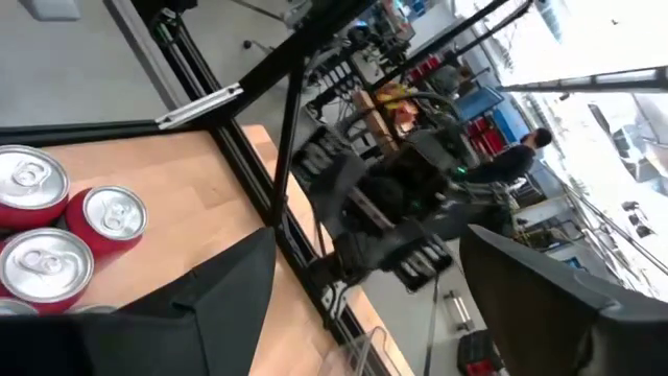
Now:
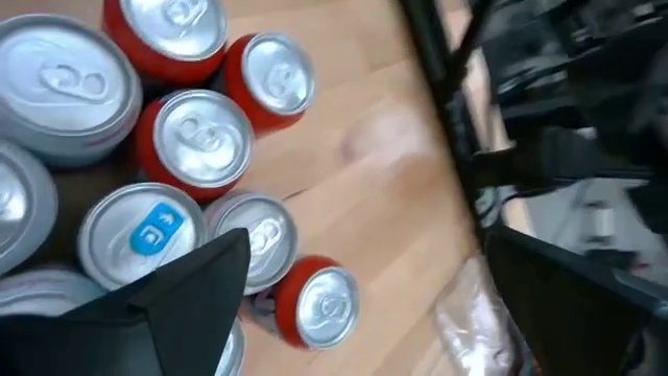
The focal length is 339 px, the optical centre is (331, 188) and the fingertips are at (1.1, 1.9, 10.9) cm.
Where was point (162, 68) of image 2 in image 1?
[7, 215]
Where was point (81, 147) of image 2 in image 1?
out of view
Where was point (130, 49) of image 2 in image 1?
out of view
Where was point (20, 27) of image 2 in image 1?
out of view
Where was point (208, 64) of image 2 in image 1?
[51, 210]
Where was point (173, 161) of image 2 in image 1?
[16, 285]
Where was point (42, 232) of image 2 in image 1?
out of view
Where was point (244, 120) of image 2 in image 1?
[84, 247]
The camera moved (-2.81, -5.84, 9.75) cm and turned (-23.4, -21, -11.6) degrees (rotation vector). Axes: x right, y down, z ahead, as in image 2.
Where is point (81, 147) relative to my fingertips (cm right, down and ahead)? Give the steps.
In image 1: out of view, so can't triangulate
Estimated depth ≈ 15.6 cm
Right of the camera ≈ -11.7 cm
Down from the camera ≈ -1.9 cm
From the fingertips = (right, down, depth) - fingertips = (-11.7, -1.9, 15.6) - (1.1, 1.9, 10.9) = (-12.8, -3.8, 4.7) cm
If I closed now, would that point be between the fingertips? no
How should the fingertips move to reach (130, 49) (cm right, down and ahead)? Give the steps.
In image 1: out of view, so can't triangulate
Estimated depth ≈ 16.9 cm
Right of the camera ≈ -10.2 cm
Down from the camera ≈ -7.0 cm
From the fingertips = (right, down, depth) - fingertips = (-10.2, -7.0, 16.9) - (1.1, 1.9, 10.9) = (-11.3, -8.9, 6.0) cm
If I closed now, would that point be between the fingertips? no
